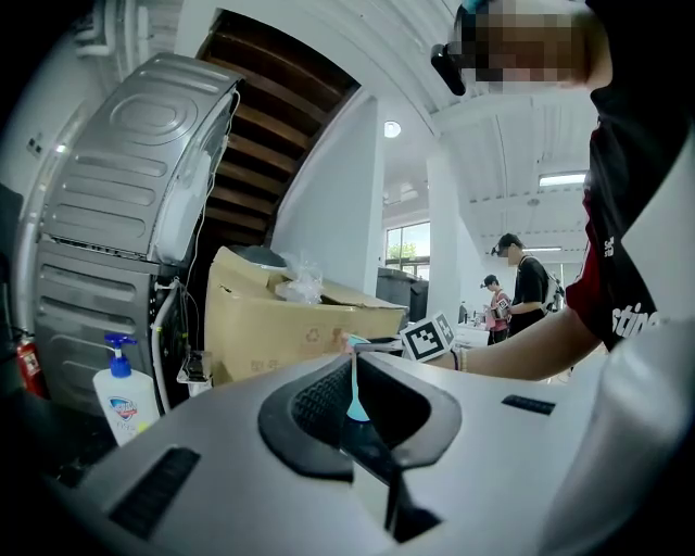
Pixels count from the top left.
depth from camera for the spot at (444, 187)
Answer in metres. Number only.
1.358
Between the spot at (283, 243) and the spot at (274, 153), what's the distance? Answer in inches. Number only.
37.5
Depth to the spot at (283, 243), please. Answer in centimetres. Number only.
177.6
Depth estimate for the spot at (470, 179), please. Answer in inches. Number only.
76.4
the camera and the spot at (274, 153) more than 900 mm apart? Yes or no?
yes
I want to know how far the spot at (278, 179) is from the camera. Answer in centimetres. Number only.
155.8
